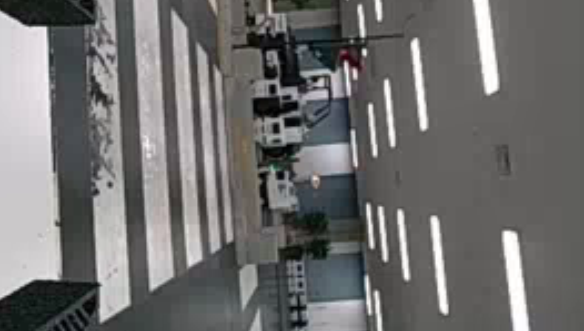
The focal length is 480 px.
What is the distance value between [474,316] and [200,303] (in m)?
2.88

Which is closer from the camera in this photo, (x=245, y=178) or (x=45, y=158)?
(x=45, y=158)

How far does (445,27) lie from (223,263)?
363.5 cm

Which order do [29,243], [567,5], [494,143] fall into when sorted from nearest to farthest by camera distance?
1. [29,243]
2. [567,5]
3. [494,143]

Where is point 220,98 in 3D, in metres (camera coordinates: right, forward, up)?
(-0.930, 6.243, 0.873)

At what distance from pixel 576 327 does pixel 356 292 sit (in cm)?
1105.0

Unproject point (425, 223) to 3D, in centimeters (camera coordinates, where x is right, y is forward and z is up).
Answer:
(190.9, 703.4, -82.5)

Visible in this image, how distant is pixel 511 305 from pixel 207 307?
266.4 centimetres

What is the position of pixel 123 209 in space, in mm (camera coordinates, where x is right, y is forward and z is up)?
(-959, 2713, -251)

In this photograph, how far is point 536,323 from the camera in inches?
146.57

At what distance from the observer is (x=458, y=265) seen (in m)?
5.58

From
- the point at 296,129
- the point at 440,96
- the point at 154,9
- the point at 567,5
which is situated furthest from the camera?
the point at 296,129

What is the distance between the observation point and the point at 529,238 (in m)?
3.71

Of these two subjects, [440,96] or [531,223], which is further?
[440,96]

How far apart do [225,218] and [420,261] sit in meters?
3.26

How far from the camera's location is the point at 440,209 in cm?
608.8

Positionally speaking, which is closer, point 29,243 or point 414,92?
point 29,243

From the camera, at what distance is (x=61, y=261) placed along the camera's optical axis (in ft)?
6.58

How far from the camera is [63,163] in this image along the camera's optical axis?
208.1 centimetres

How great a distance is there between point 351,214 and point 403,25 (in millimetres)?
7449

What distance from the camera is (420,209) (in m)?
7.17

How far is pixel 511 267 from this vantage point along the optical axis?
3.98 metres

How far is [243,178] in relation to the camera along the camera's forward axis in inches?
284.82
